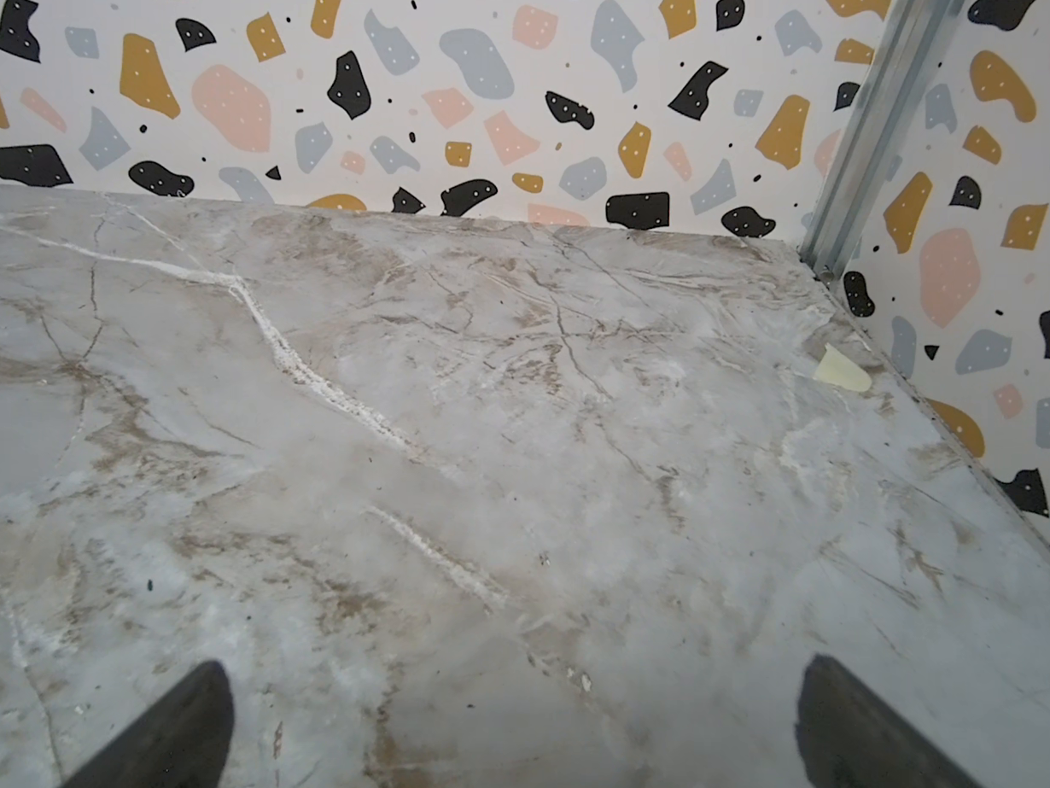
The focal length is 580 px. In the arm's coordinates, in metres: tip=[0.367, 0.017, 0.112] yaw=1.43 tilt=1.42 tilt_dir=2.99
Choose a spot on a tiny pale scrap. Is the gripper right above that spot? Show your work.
Tiny pale scrap: pixel (842, 370)
Where the gripper would land: below the image
Offset right in the image: about 0.210 m
Offset up in the image: about 0.231 m
Image right, in the arm's axes = (cos(yaw), sin(yaw)) = (cos(1.43), sin(1.43)) = (0.140, 0.990)
Image up, in the arm's axes = (-sin(yaw), cos(yaw)) = (-0.990, 0.140)
Move = offset right * image right + offset up * image up = 0.210 * (0.140, 0.990) + 0.231 * (-0.990, 0.140) = (-0.199, 0.240) m
Goal = tip + move = (0.367, 0.017) + (-0.199, 0.240) = (0.168, 0.257) m
Length of the move = sqrt((-0.199)^2 + 0.240^2) = 0.312 m
Lined up (within 0.02 m)? 0.312 >= 0.02, so no
